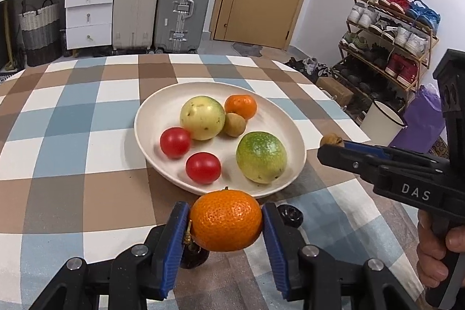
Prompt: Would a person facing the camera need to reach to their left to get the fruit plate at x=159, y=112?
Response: no

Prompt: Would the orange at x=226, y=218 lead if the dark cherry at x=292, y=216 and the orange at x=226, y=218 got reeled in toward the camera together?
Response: yes

